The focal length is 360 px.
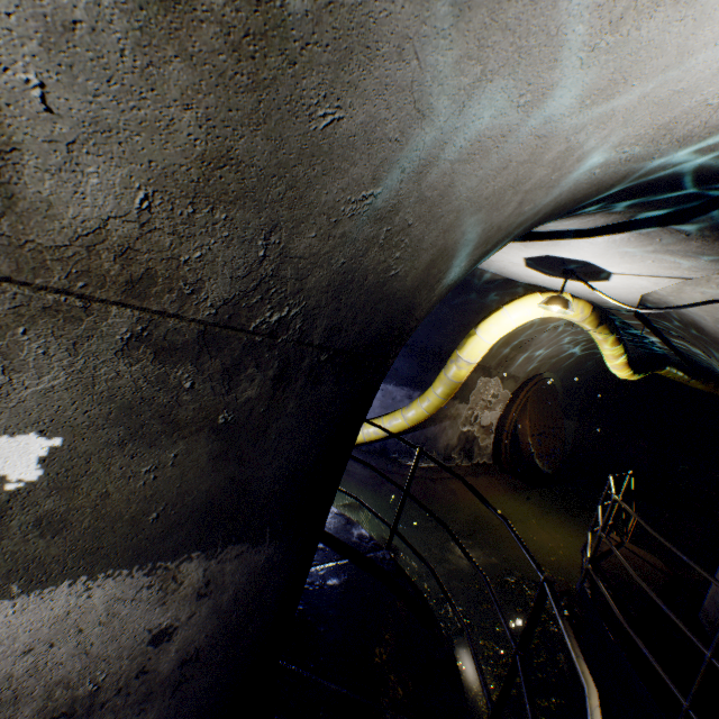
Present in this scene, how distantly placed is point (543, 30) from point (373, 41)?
0.45 metres

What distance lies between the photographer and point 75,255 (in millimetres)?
814

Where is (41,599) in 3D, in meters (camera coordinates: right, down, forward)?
(-0.95, 0.72, 1.08)

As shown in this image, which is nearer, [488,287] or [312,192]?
[312,192]

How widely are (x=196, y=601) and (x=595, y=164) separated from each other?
7.98 feet

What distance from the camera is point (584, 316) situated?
576cm

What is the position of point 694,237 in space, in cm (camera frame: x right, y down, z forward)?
(258, -94, 277)

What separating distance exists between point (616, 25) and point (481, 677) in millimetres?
3462

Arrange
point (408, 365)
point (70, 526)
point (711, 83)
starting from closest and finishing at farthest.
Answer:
1. point (70, 526)
2. point (711, 83)
3. point (408, 365)

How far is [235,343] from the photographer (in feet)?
3.77

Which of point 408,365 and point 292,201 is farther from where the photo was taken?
point 408,365

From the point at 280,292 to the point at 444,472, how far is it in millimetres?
8168

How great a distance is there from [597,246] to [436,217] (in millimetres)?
3066

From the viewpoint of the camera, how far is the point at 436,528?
6.79m

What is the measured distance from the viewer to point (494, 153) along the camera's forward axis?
3.82ft

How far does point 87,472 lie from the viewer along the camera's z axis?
1040 mm

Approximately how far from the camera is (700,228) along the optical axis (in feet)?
8.58

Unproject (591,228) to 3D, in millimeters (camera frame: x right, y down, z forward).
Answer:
(2169, -1224, 3361)

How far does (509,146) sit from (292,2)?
0.77 m

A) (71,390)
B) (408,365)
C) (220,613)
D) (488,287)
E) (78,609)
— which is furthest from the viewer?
(408,365)

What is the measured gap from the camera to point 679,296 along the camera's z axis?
429cm

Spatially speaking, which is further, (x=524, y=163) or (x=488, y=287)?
(x=488, y=287)

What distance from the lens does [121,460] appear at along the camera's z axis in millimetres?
1088
